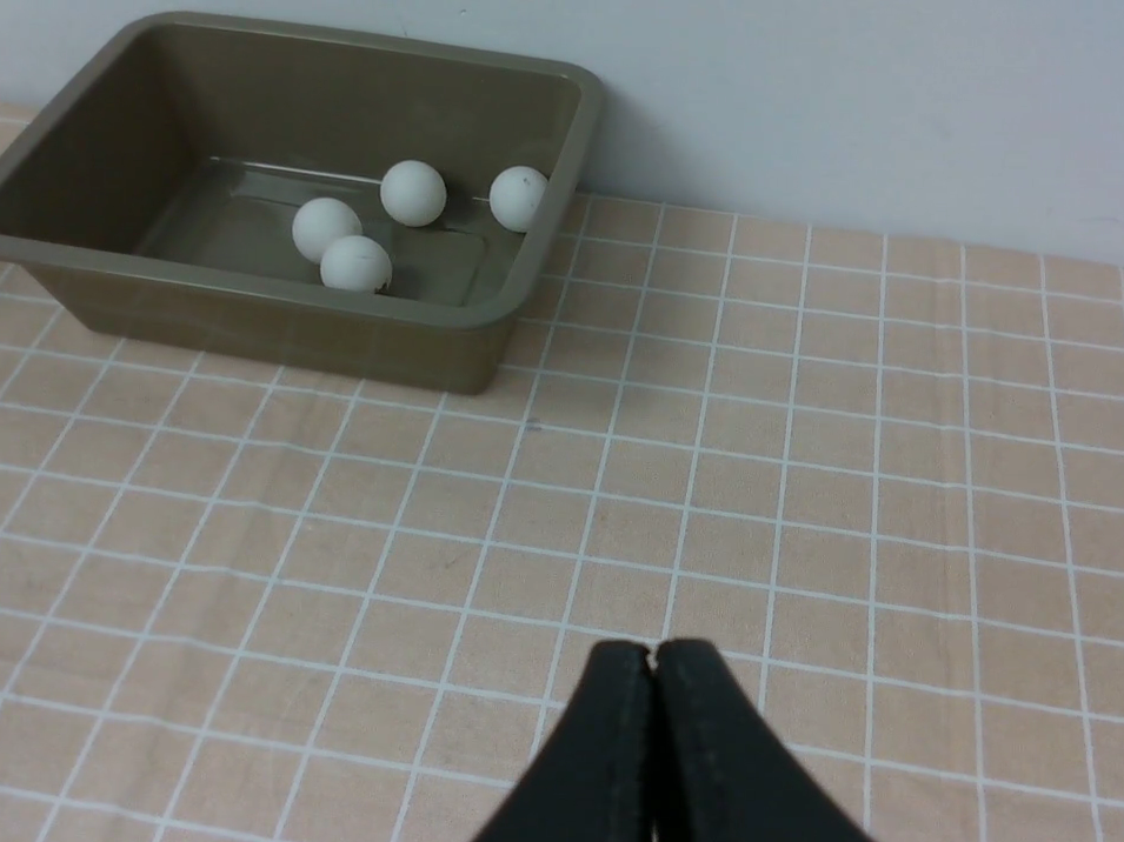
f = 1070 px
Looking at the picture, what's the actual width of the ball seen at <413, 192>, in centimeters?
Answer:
about 4.0 cm
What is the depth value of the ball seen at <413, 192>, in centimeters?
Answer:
about 64.9 cm
